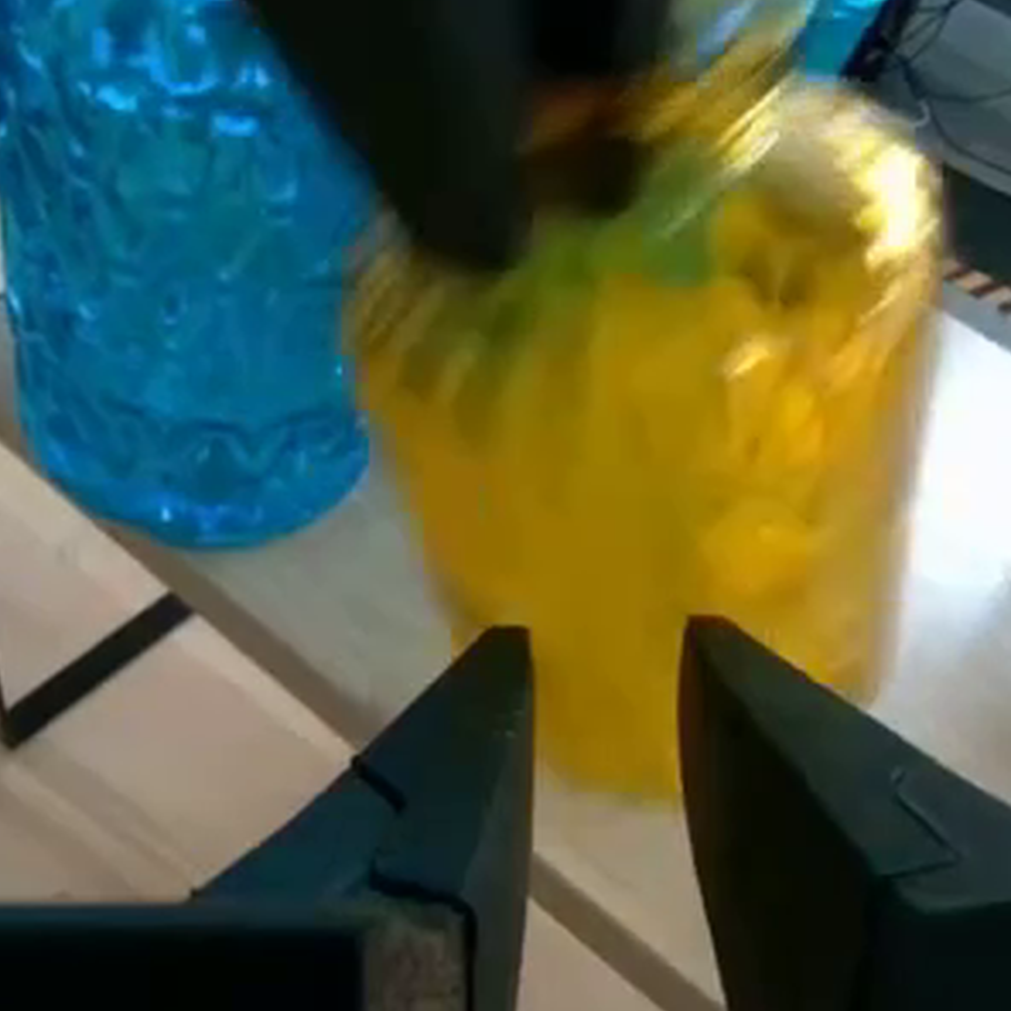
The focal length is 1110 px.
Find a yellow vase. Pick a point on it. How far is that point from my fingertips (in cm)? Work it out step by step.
Where the fingertips would meet: at (605, 667), depth ≈ 10.9 cm
Yellow vase: at (640, 397), depth ≈ 9.1 cm
Forward = object depth - fingertip depth = 9.1 - 10.9 = -1.8 cm
Right of the fingertips ≈ 0.1 cm
Down from the fingertips ≈ -2.5 cm
Distance = √(forward² + right² + down²) = √((-1.8)² + 0.1² + (-2.5)²) = 3.1 cm
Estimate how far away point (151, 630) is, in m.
0.340
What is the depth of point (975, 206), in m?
2.463
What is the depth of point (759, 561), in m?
0.101
